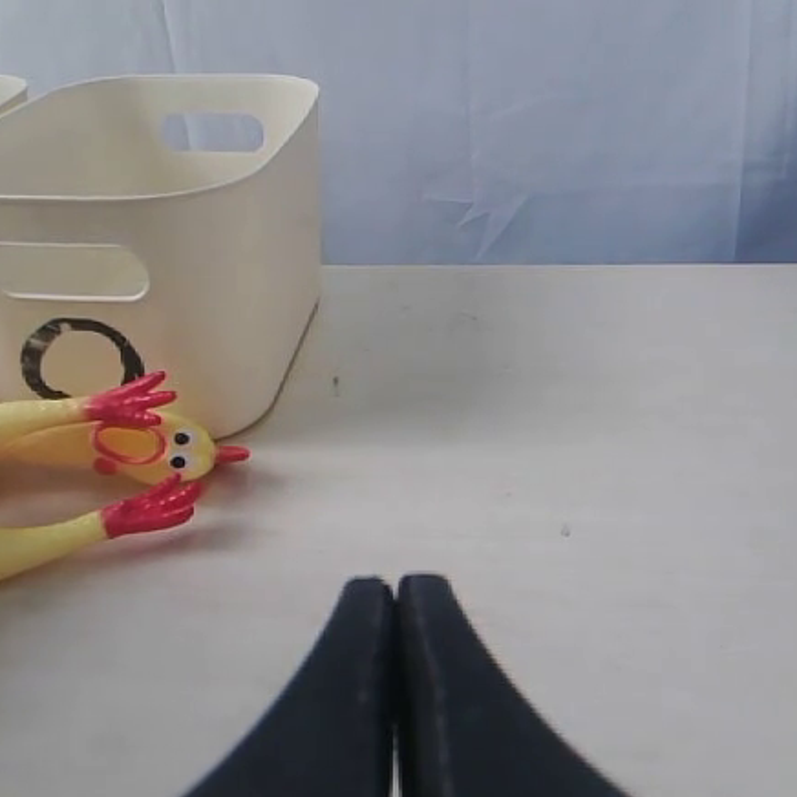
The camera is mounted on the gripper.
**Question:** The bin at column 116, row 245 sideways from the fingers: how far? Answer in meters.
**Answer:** For the bin at column 116, row 245: 0.127 m left.

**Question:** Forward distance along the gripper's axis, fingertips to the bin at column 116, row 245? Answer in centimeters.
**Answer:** About 32.3 cm along the axis.

